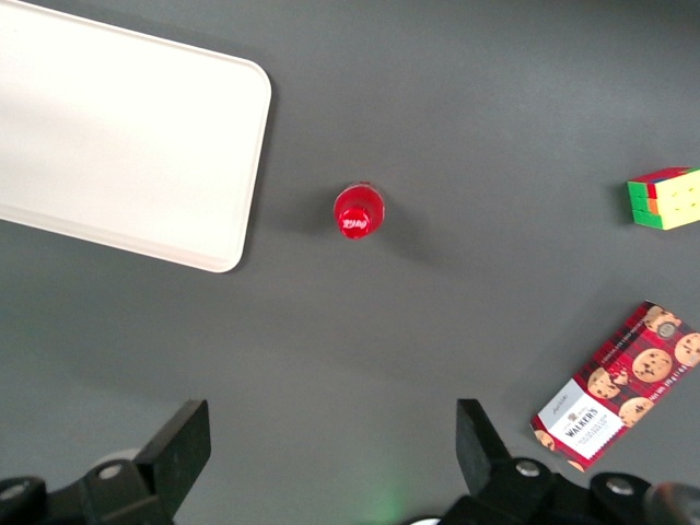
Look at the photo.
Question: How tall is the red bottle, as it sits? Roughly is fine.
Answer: 0.19 m.

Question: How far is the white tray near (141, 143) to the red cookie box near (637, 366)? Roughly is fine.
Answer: 0.70 m.

